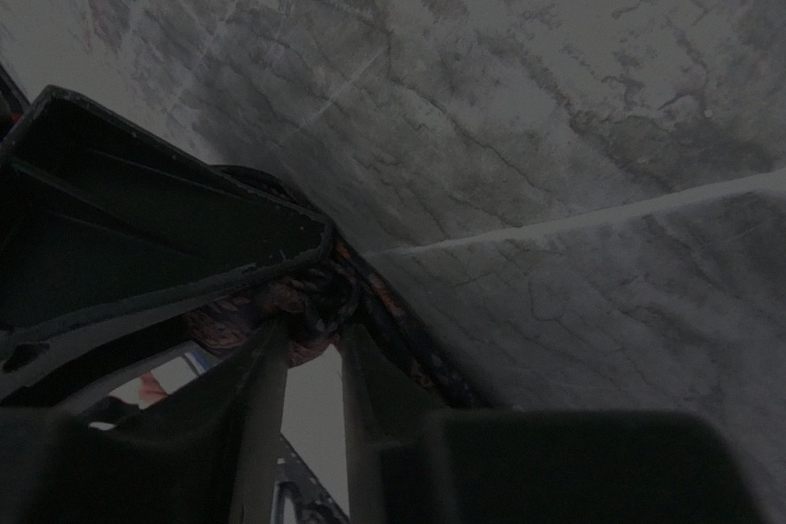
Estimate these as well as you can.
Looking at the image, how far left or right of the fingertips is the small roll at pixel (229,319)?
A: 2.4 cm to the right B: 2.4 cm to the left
B

